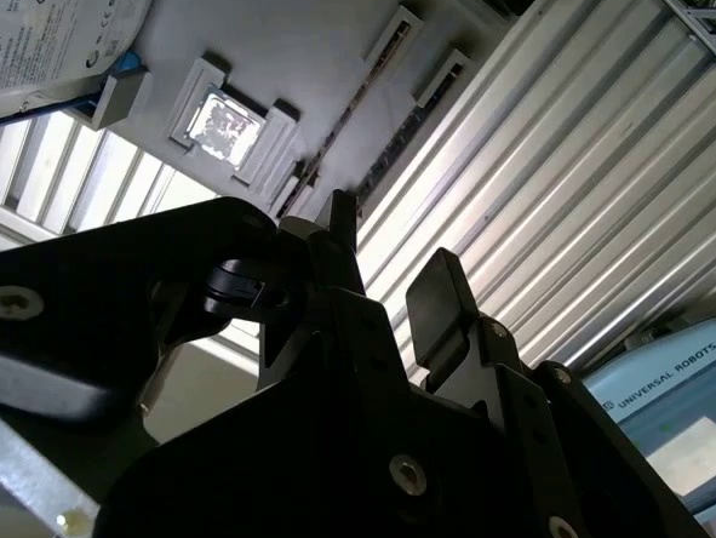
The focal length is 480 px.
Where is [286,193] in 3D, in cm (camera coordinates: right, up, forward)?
(-4.5, 4.8, 30.1)

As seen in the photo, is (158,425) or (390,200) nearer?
(390,200)

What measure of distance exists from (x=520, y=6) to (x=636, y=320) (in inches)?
10.49

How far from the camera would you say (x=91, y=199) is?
324 millimetres

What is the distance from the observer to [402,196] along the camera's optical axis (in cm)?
31.8

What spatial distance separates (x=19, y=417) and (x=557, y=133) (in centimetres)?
30.6

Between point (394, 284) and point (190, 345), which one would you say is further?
point (190, 345)

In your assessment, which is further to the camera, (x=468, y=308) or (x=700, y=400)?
(x=700, y=400)

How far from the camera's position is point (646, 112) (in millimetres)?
287

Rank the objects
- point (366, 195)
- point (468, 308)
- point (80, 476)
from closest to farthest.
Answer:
point (80, 476) < point (468, 308) < point (366, 195)

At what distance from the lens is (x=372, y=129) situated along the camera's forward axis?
0.292 meters

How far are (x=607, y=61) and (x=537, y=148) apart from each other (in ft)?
0.202

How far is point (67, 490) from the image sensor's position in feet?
0.197

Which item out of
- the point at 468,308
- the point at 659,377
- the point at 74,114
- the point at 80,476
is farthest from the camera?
the point at 659,377

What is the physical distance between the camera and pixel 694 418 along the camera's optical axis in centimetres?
36.7

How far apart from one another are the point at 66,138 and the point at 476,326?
0.983 ft

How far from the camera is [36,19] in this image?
0.181 metres

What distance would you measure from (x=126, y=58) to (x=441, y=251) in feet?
0.741

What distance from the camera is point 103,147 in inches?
12.04

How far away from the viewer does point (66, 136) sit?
30.3cm

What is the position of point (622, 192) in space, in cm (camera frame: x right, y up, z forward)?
(17.6, 5.1, 31.4)

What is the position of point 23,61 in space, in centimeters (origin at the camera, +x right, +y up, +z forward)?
(-13.1, 8.2, 18.8)

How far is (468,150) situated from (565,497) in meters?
0.259
